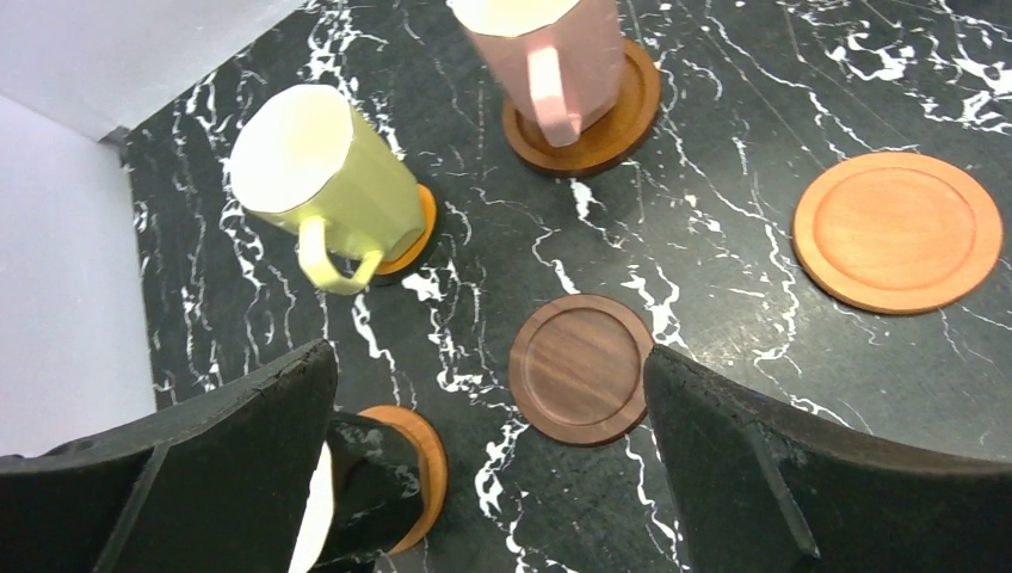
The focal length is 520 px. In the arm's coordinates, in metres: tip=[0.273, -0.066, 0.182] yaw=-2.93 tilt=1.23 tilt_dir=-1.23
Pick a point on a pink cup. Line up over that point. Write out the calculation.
Pink cup: at (545, 42)
Spot straight below the gripper: (588, 411)
Error right in the picture ≈ 0.008 m, after correcting for the viewing angle (in raw pixels, the point is left of the landing spot)
Error up in the picture ≈ 0.166 m
Picture right, in the arm's axes = (cos(yaw), sin(yaw)) = (cos(-2.93), sin(-2.93)) = (-0.978, -0.210)
Picture up, in the arm's axes = (-sin(yaw), cos(yaw)) = (0.210, -0.978)
Move = error right · picture right + error up · picture up = 0.008 · (-0.978, -0.210) + 0.166 · (0.210, -0.978) = (0.027, -0.164) m
Target = tip + move = (0.273, -0.066) + (0.027, -0.164) = (0.300, -0.230) m
Length of the move = √(0.027² + (-0.164)²) = 0.166 m
Already lined up (within 0.02 m)? 0.166 ≥ 0.02, so no
